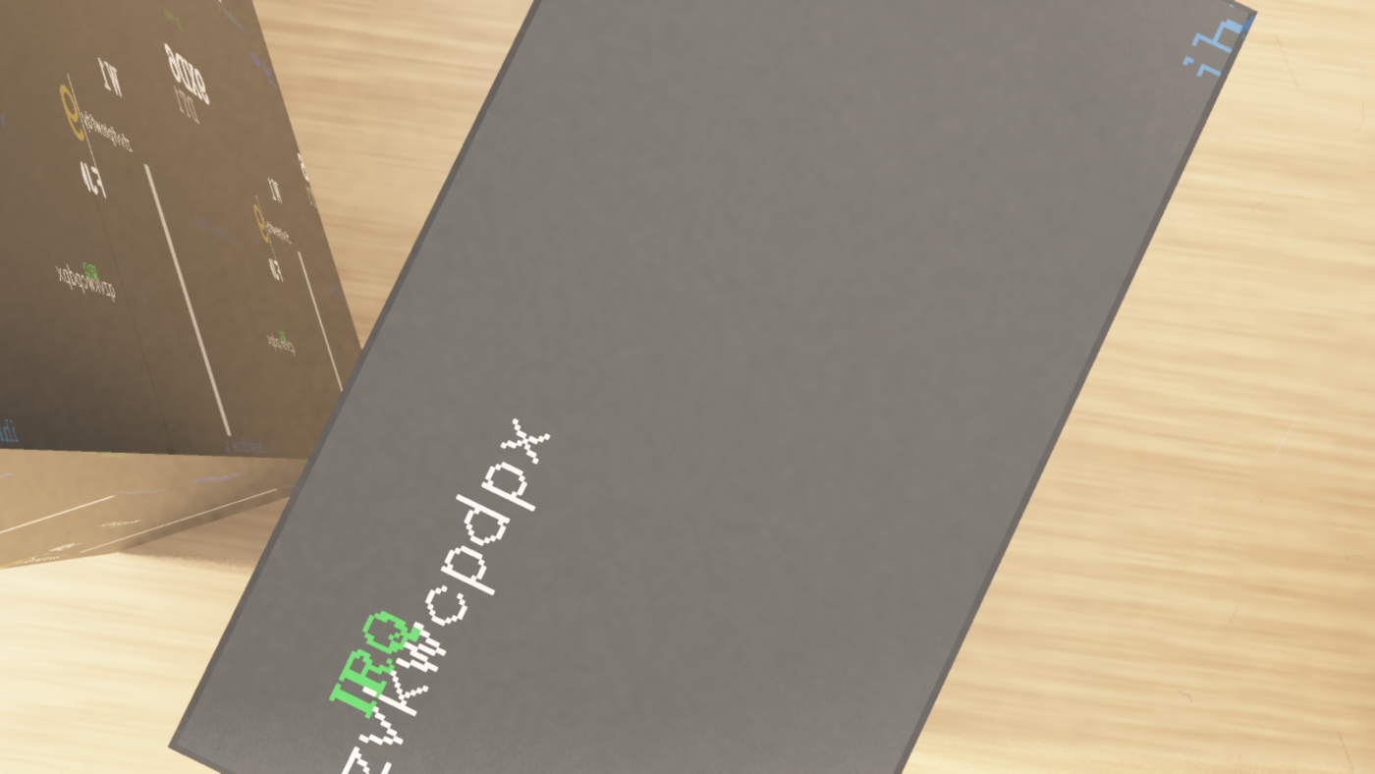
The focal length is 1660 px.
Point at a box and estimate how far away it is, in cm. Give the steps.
Position in the image: (713, 388)
Edge pixels: (415, 241), (1019, 523)
Size in the image = √((1019 - 415)² + (523 - 241)²) = 667 px
Real size ≈ 5.5 cm
Depth = focal length · real size / size in the image = 1660 · 5.5 / 667 = 13.7 cm
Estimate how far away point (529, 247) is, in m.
0.139
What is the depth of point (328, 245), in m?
0.321
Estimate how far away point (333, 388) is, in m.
0.280
